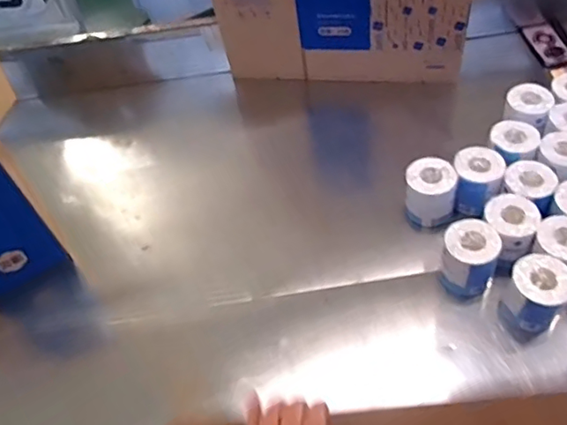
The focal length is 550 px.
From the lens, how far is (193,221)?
1.207 m

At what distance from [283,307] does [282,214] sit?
26.6 centimetres

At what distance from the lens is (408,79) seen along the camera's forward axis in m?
1.434

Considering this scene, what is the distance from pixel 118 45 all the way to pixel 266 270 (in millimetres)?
799

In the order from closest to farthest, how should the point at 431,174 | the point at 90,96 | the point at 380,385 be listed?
1. the point at 380,385
2. the point at 431,174
3. the point at 90,96

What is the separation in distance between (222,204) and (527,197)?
25.05 inches

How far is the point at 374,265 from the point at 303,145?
637mm

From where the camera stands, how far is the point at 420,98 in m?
1.439

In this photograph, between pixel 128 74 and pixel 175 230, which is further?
pixel 128 74

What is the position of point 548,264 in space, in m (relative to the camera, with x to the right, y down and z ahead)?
(0.464, 0.092, 0.928)

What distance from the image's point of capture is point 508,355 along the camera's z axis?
3.127 ft

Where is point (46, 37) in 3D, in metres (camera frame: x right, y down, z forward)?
(-1.041, -0.775, 2.513)

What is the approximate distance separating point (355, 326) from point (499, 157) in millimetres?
452

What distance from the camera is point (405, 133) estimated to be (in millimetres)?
1479

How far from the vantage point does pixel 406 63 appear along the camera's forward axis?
139.7cm

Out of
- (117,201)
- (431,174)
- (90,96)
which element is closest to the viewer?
(431,174)

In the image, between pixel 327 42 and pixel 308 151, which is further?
pixel 308 151

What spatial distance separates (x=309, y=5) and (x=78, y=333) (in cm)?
91.5

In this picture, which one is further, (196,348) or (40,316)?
(40,316)

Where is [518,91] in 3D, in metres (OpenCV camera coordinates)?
(0.548, -0.281, 1.232)

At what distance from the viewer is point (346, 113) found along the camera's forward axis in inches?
60.65

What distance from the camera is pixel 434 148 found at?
146.0cm

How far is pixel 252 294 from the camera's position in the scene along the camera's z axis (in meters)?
1.065
